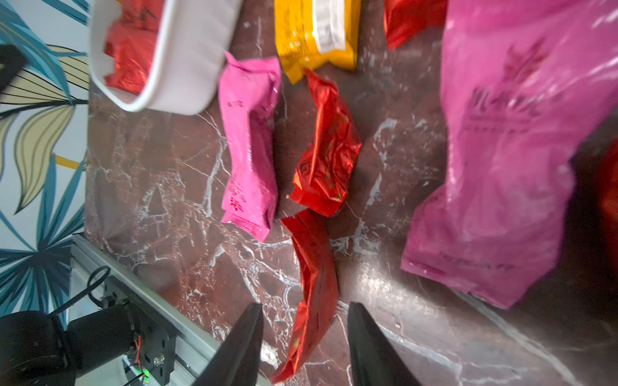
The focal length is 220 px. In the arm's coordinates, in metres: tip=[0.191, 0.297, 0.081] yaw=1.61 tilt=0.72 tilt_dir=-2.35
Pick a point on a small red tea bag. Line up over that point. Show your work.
Small red tea bag: pixel (327, 162)
Spot straight below the gripper: (355, 269)
Gap right in the image: about -0.010 m
Gap up in the image: about 0.069 m
Image right, in the arm's axes = (cos(yaw), sin(yaw)) = (cos(1.61), sin(1.61)) = (-0.039, 0.999)
Image up, in the arm's axes = (-sin(yaw), cos(yaw)) = (-0.999, -0.039)
Move = gap right * image right + gap up * image up = -0.010 * (-0.039, 0.999) + 0.069 * (-0.999, -0.039) = (-0.069, -0.013) m
Target = tip + move = (0.191, 0.297) + (-0.069, -0.013) = (0.122, 0.284) m
Distance to move = sqrt((-0.069)^2 + (-0.013)^2) = 0.070 m
Lined up before the move (within 0.02 m)? 0.070 >= 0.02, so no
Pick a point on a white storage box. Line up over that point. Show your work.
White storage box: pixel (198, 23)
Spot straight below the gripper: (355, 269)
Gap right in the image: about -0.113 m
Gap up in the image: about 0.181 m
Image right, in the arm's axes = (cos(yaw), sin(yaw)) = (cos(1.61), sin(1.61)) = (-0.039, 0.999)
Image up, in the arm's axes = (-sin(yaw), cos(yaw)) = (-0.999, -0.039)
Move = gap right * image right + gap up * image up = -0.113 * (-0.039, 0.999) + 0.181 * (-0.999, -0.039) = (-0.176, -0.120) m
Target = tip + move = (0.191, 0.297) + (-0.176, -0.120) = (0.015, 0.177) m
Distance to move = sqrt((-0.176)^2 + (-0.120)^2) = 0.213 m
Lined up before the move (within 0.02 m)? 0.213 >= 0.02, so no
